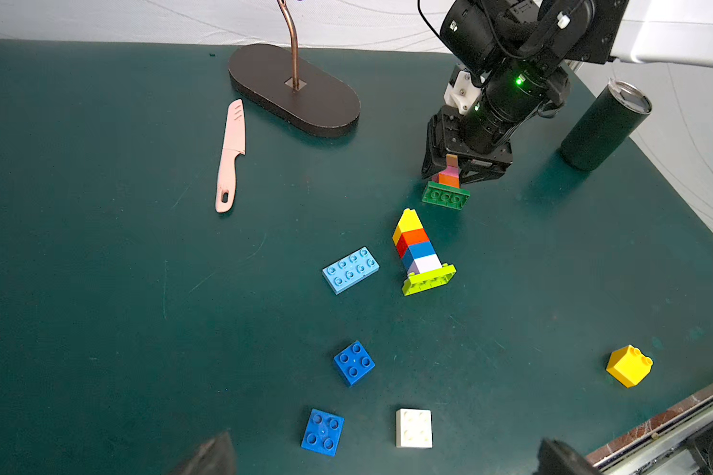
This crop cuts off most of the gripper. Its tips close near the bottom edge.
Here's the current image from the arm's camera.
Do we move right or left to line up with the light-blue brick located at 350,269? Answer: Left.
What is the forward (approach-axis) distance from the jaw tips to the light-blue brick located at 350,269? Answer: 28.8cm.
